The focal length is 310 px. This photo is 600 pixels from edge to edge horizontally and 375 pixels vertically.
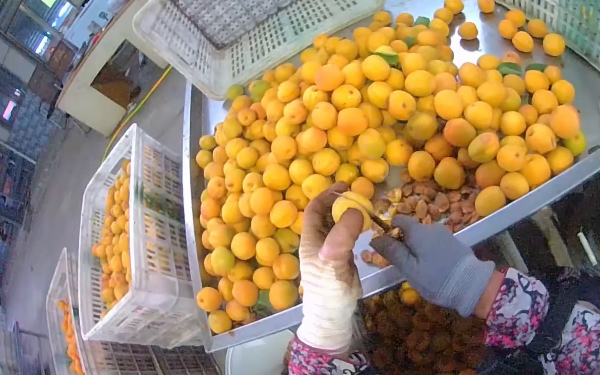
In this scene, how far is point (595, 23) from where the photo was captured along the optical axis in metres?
0.277

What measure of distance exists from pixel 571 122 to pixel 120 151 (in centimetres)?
103.5

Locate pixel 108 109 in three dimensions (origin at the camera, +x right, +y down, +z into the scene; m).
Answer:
(-1.636, -0.648, 2.163)

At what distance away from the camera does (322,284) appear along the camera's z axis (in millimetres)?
285

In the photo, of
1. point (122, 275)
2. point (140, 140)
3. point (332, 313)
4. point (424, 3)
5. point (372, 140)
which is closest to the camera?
point (332, 313)

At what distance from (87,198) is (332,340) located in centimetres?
90.3

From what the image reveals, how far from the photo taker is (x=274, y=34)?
0.795 metres

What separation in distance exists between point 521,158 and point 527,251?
46.2cm

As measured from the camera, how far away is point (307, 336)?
0.288 meters

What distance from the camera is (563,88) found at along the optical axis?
1.098ft

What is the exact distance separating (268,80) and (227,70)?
0.750 feet

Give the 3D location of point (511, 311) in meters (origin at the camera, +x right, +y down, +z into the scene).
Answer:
(0.174, 0.106, 0.200)

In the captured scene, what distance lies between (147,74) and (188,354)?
91.98 inches

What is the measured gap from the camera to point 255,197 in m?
0.484

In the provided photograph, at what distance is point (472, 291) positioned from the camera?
0.754 feet

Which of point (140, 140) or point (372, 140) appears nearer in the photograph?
point (372, 140)

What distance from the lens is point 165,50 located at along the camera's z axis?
63.8 centimetres

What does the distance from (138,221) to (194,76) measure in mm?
374

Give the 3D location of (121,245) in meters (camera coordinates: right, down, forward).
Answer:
(-0.429, 0.130, 0.636)

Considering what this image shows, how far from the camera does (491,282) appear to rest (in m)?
0.226

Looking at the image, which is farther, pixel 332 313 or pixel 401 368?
pixel 401 368

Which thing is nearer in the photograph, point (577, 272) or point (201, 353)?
point (577, 272)

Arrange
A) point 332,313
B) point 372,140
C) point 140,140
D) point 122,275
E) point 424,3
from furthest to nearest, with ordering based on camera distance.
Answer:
point 140,140
point 122,275
point 424,3
point 372,140
point 332,313
